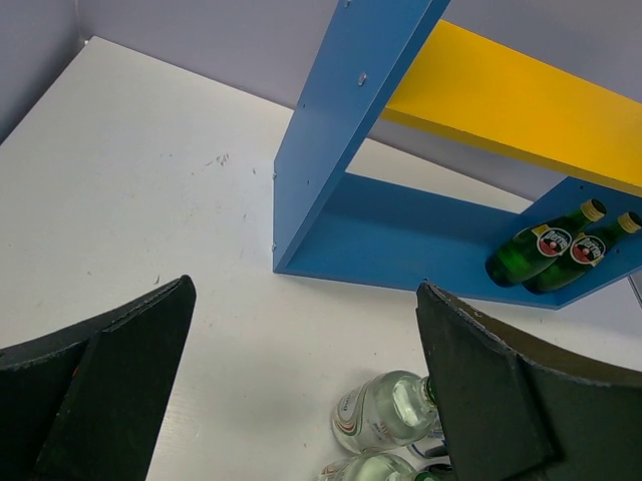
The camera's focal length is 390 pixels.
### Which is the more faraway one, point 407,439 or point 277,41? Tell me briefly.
The farther one is point 277,41.

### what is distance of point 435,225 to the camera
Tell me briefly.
Close to 66.2 centimeters.

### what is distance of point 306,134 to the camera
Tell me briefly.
Somewhere near 46.1 centimeters.

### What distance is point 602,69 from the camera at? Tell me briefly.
62.4 centimeters, roughly.

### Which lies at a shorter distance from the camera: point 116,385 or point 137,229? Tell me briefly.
Point 116,385 is in front.

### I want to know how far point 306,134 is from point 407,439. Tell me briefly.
Roughly 33.5 centimeters in a straight line.

